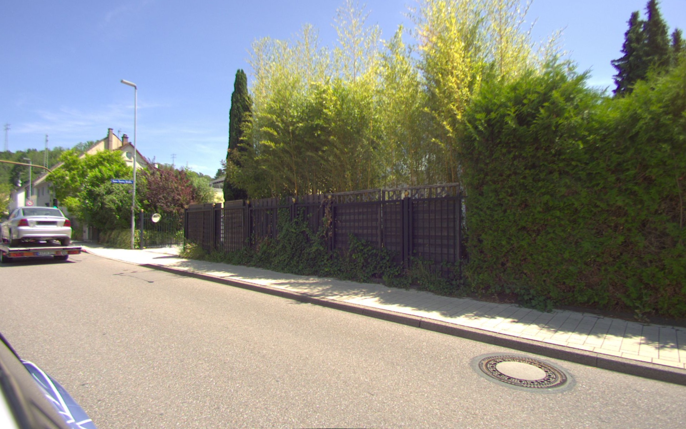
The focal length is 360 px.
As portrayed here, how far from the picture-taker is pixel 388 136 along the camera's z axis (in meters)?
8.49

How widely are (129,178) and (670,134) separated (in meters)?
24.3

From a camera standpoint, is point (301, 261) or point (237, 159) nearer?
point (301, 261)

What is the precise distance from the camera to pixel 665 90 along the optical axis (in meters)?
4.67

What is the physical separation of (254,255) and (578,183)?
8335mm

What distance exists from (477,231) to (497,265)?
1.55 meters

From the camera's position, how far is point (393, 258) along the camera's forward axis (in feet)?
25.0

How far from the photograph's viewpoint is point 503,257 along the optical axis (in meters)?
5.84

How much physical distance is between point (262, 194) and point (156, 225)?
419 inches

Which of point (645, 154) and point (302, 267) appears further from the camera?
point (302, 267)

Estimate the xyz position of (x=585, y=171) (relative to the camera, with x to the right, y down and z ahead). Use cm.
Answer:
(350, -58, 505)

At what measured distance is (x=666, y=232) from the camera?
4637mm

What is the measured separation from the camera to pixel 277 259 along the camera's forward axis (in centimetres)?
983

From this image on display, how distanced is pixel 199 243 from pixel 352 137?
7515 millimetres

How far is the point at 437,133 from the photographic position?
7510 millimetres

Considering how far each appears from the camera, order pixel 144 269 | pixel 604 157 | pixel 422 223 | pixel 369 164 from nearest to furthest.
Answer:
pixel 604 157 < pixel 422 223 < pixel 369 164 < pixel 144 269

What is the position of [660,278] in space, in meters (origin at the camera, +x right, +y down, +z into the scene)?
(4.15, 0.81, 4.58)

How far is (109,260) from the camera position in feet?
47.2

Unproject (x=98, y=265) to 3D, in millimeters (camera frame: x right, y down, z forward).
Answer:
(-8628, 1819, 12880)

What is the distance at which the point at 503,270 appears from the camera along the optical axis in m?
5.86

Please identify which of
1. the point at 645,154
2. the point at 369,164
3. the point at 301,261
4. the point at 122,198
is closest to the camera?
the point at 645,154

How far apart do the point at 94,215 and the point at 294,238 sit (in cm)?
1723

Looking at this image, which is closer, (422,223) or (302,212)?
(422,223)
